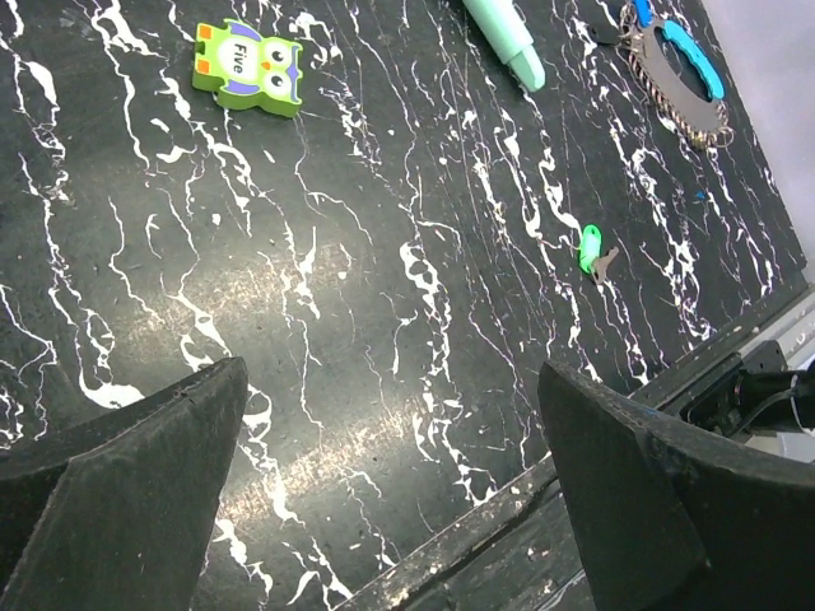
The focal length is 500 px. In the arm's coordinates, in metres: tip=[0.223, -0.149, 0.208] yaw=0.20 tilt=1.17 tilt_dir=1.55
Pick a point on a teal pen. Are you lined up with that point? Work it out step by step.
Teal pen: at (530, 69)
Spot straight below the gripper: (256, 403)
Error right in the picture ≈ 0.211 m
Error up in the picture ≈ 0.298 m
Picture right, in the arm's axes = (cos(yaw), sin(yaw)) = (cos(0.20), sin(0.20)) = (0.980, 0.199)
Picture up, in the arm's axes = (-sin(yaw), cos(yaw)) = (-0.199, 0.980)
Move = error right × picture right + error up × picture up = 0.211 × (0.980, 0.199) + 0.298 × (-0.199, 0.980) = (0.147, 0.334) m
Target = tip + move = (0.223, -0.149) + (0.147, 0.334) = (0.370, 0.185) m
Distance to move = √(0.147² + 0.334²) = 0.365 m
Lined up (within 0.02 m)? 0.365 ≥ 0.02, so no
